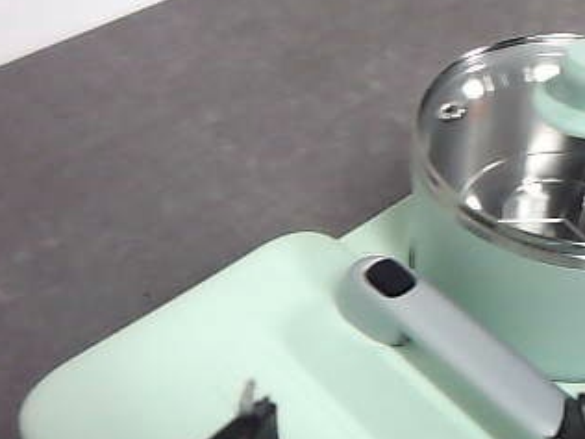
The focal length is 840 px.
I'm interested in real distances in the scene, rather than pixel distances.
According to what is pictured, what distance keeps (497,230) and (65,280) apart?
0.300 meters

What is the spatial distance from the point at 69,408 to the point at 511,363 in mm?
184

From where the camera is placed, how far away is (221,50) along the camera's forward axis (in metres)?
0.709

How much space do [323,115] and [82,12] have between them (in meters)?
0.238

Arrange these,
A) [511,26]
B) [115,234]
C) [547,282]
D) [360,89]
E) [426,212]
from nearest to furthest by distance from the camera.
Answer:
[547,282] → [426,212] → [115,234] → [360,89] → [511,26]

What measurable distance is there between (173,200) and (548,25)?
0.356 metres

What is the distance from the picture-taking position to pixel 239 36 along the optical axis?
2.374ft

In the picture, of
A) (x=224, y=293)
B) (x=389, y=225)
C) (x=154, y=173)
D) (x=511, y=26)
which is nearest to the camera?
(x=224, y=293)

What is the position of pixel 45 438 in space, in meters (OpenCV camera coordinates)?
(-0.098, 0.088, 0.360)

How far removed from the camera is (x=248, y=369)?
0.372 metres

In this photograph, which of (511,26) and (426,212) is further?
(511,26)

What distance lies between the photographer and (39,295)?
1.753 ft

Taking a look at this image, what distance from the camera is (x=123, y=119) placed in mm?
653

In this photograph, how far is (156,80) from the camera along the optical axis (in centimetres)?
68.6

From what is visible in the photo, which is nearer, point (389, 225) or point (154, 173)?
point (389, 225)

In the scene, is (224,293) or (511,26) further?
(511,26)

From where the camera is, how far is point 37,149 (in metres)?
0.637

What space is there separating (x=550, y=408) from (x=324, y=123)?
14.52 inches

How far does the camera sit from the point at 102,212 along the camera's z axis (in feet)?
1.912

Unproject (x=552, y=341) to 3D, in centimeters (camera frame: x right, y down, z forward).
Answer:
(11.6, 5.5, 36.5)

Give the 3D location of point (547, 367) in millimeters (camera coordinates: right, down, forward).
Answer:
(118, 70, 380)

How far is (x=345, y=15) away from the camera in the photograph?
0.735 metres

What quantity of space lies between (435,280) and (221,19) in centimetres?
42.3
